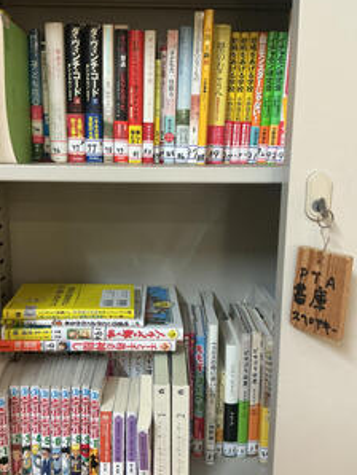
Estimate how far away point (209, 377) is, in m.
0.841
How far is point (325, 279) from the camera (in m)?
0.525
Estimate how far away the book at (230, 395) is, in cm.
84.8
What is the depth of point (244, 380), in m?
0.843
